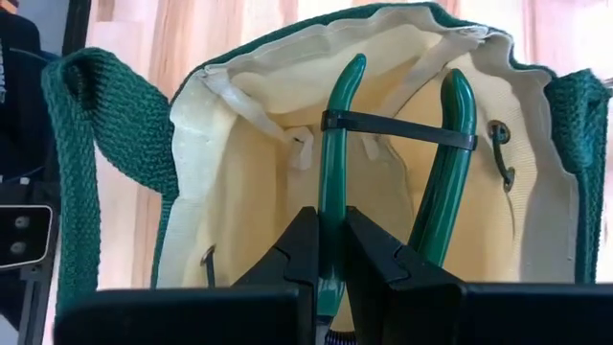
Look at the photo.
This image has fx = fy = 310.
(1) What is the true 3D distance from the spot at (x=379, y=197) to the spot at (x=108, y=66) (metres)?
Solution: About 0.186 m
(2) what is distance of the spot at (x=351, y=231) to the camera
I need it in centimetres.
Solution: About 8.8 cm
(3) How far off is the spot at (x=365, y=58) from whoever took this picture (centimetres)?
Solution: About 11.2 cm
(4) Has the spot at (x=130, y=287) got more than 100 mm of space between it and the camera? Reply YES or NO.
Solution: YES
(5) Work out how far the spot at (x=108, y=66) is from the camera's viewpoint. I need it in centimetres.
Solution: About 8.5 cm
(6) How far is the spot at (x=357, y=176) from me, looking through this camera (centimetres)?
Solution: About 23.2 cm
